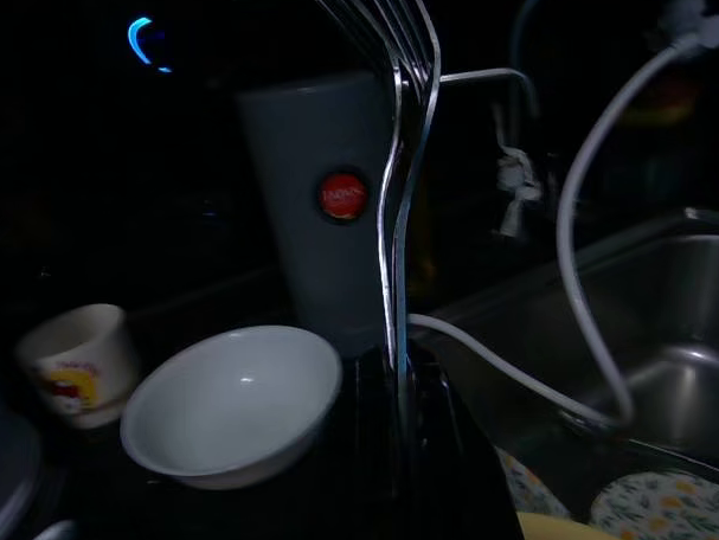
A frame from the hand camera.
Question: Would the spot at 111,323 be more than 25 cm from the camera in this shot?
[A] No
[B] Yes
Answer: B

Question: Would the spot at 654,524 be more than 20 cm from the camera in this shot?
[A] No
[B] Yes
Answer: B

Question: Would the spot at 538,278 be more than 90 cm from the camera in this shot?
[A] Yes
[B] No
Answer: B

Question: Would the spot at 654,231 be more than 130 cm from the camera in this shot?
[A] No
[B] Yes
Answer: A

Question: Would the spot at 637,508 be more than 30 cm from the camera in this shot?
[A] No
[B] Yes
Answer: B

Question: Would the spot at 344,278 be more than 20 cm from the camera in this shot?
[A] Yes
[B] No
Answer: A

